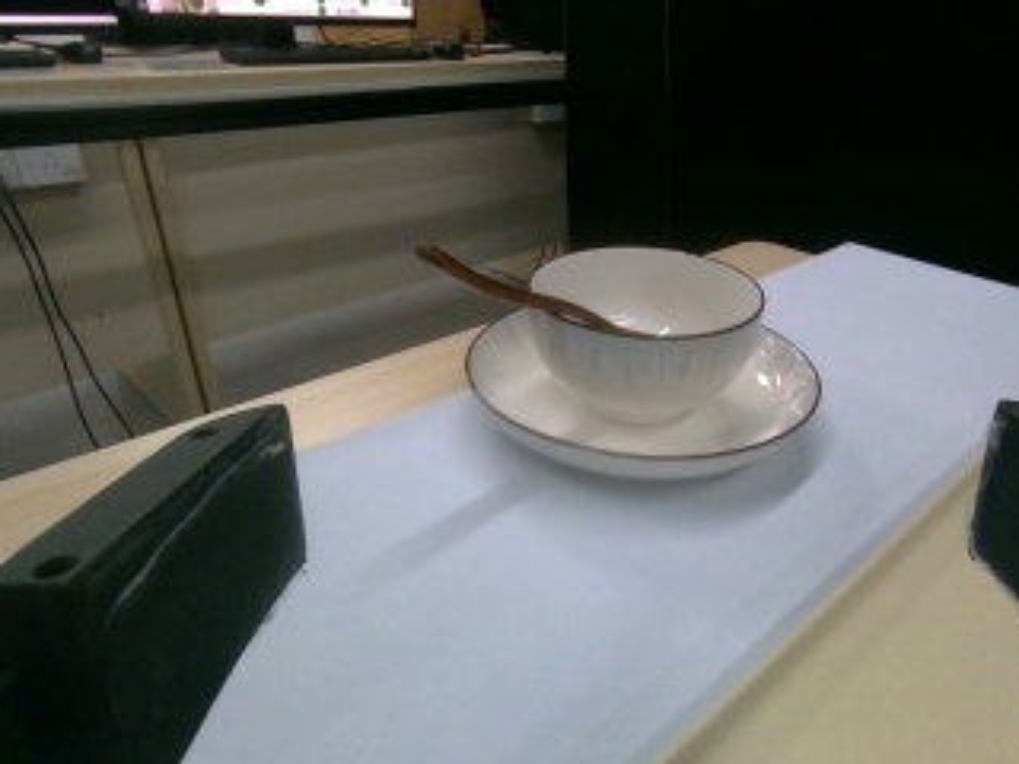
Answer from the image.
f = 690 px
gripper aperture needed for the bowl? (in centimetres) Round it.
10 cm
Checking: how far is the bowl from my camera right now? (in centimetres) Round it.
38 cm
